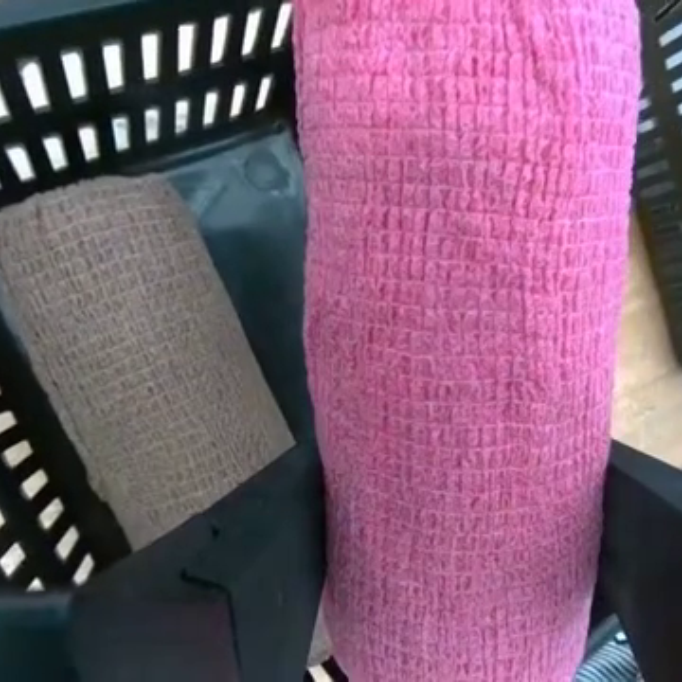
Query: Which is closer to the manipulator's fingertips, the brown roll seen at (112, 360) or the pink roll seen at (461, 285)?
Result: the pink roll
